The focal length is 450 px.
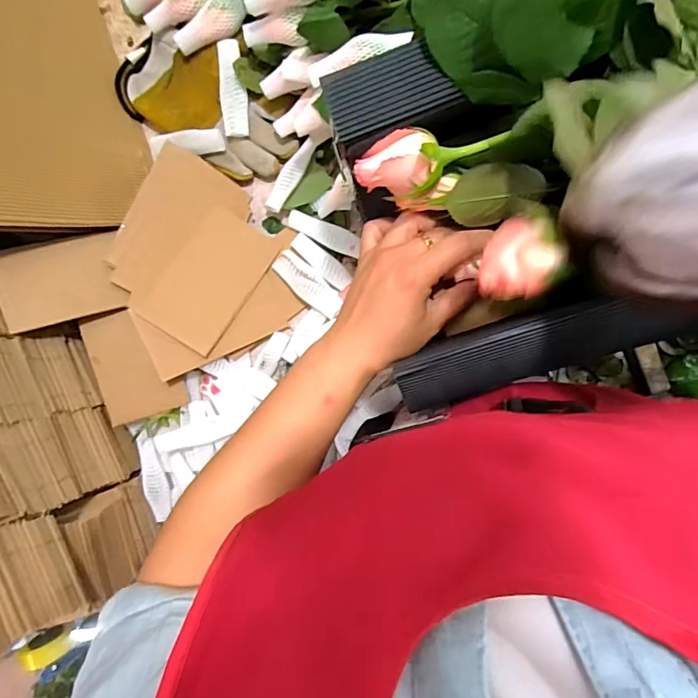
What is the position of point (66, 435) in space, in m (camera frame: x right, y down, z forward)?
(-0.265, 0.081, 0.426)

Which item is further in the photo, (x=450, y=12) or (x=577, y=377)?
(x=577, y=377)

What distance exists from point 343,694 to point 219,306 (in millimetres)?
389

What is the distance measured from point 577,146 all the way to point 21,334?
0.466 meters

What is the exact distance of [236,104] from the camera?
450mm

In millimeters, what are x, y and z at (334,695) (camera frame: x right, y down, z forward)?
(-4, 100, 130)

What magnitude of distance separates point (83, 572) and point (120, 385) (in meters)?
0.171

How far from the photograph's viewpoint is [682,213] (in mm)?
165

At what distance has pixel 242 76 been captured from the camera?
44.4 centimetres

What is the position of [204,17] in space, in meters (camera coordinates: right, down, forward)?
(-0.141, -0.324, 0.444)

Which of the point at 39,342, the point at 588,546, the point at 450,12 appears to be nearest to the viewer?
the point at 588,546

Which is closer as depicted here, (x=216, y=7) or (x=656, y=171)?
(x=656, y=171)

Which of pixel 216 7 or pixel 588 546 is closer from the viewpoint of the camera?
pixel 588 546

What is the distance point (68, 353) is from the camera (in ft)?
1.512

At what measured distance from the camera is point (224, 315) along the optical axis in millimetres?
468

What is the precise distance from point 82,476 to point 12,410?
0.285ft

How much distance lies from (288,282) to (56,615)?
33.9cm

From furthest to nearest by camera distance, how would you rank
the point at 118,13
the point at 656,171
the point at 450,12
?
1. the point at 118,13
2. the point at 450,12
3. the point at 656,171

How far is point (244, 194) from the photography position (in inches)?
18.97

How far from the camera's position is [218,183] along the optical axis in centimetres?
47.5

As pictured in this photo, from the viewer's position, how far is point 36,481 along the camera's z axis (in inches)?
14.81

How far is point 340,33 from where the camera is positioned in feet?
1.187

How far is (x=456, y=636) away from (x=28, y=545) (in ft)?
1.155
